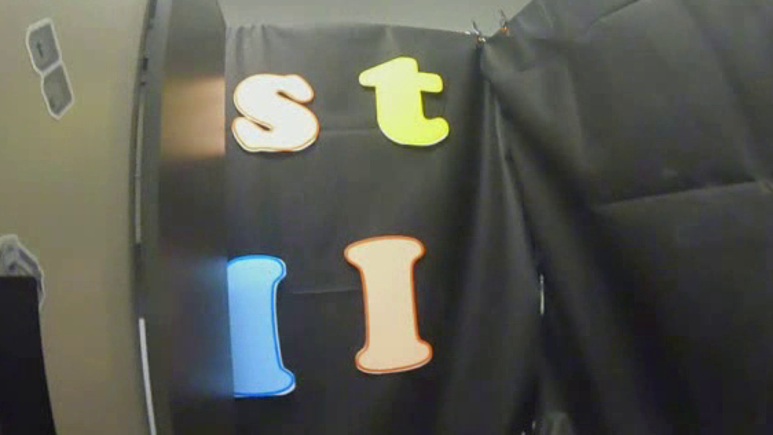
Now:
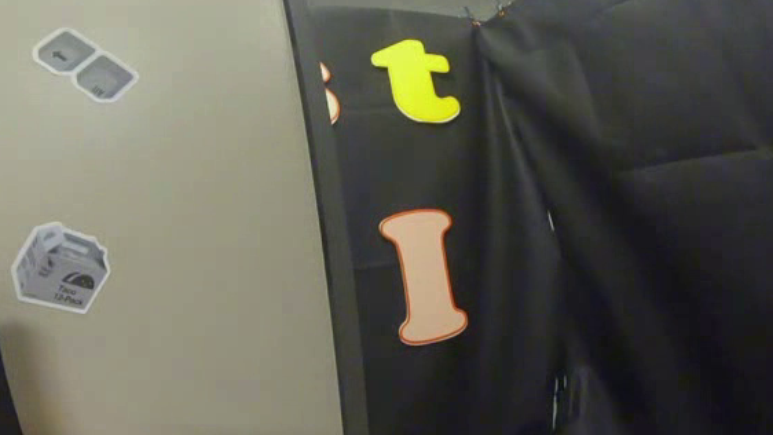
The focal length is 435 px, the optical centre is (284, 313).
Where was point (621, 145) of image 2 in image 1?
[606, 170]
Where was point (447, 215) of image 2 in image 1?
[420, 243]
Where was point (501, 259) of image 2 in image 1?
[478, 291]
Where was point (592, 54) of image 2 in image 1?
[583, 69]
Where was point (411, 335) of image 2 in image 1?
[369, 363]
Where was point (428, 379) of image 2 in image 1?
[385, 409]
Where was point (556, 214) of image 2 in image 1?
[540, 245]
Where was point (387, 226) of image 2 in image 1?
[352, 251]
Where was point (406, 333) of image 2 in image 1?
[363, 361]
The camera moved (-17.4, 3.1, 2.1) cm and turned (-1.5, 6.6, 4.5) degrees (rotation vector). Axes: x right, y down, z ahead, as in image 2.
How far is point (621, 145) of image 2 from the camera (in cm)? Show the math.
In image 1: (606, 170)
Lens distortion: too large to triangulate
Estimated depth ~ 56.0 cm
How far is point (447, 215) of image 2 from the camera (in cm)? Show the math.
In image 1: (420, 243)
Lens distortion: too large to triangulate
Estimated depth ~ 83.9 cm
